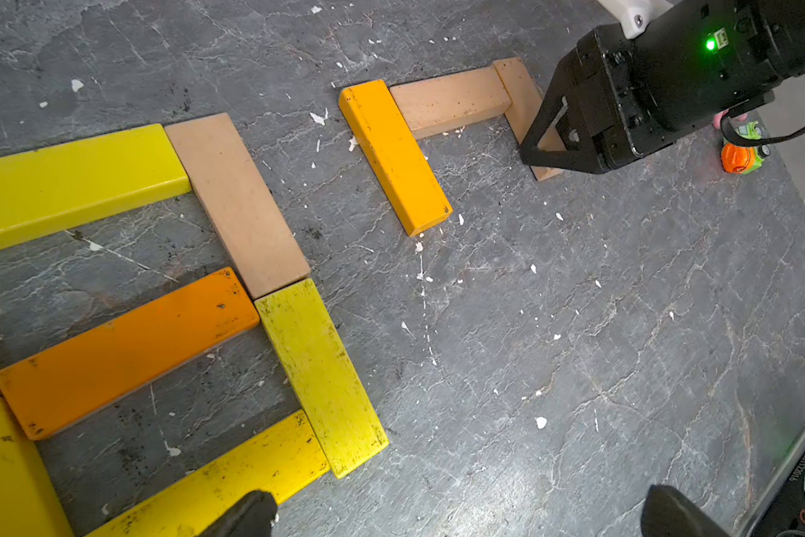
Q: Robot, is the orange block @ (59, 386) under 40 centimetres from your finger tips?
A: yes
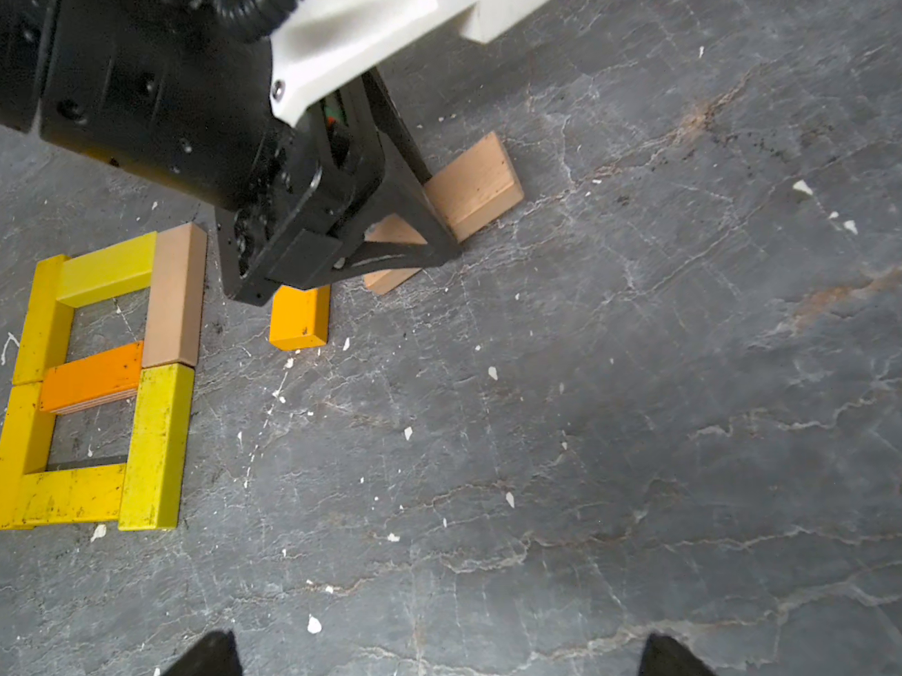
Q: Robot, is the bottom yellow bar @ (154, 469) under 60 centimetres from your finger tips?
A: yes
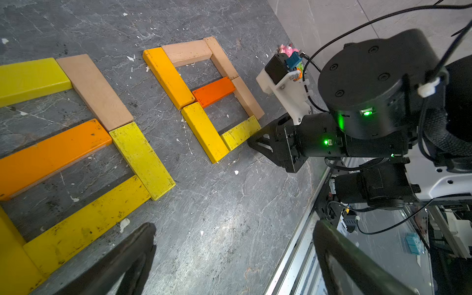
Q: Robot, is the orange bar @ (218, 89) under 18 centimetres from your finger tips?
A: no
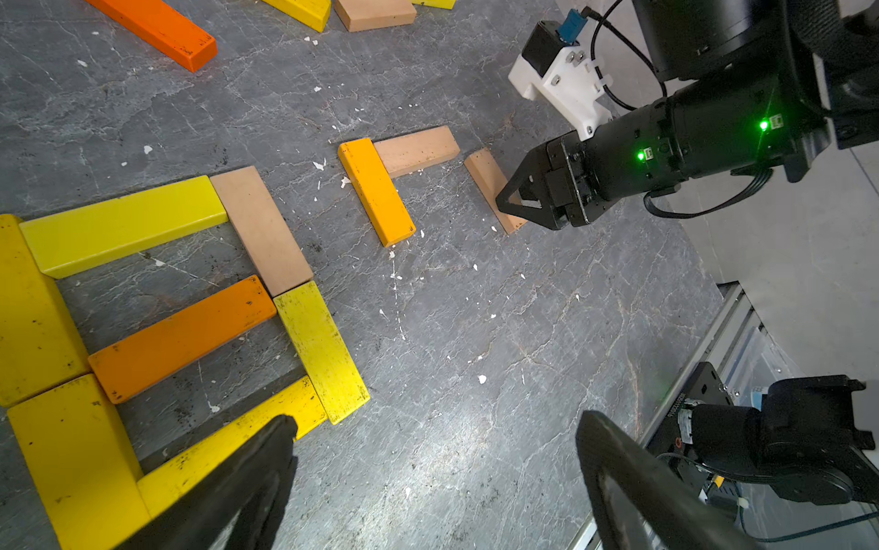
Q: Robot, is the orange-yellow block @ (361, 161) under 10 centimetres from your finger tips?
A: no
